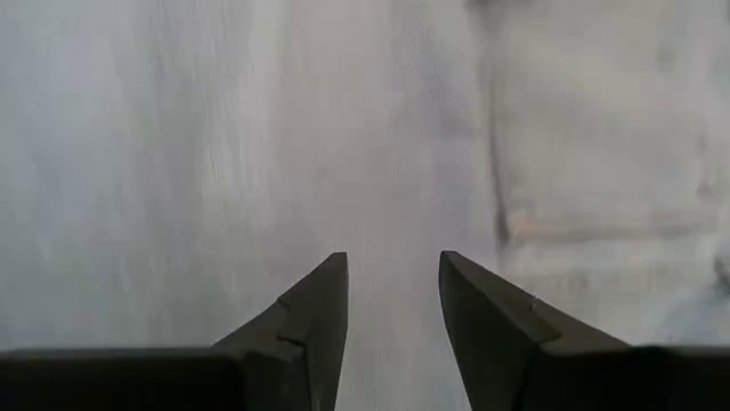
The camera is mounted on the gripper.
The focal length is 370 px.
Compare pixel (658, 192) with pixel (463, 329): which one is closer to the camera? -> pixel (463, 329)
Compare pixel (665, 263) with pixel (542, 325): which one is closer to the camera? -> pixel (542, 325)
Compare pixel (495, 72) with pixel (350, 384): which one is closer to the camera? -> pixel (350, 384)
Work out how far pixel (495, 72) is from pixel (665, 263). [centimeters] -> 13.6 centimetres
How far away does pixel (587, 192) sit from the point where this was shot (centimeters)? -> 18.7 centimetres
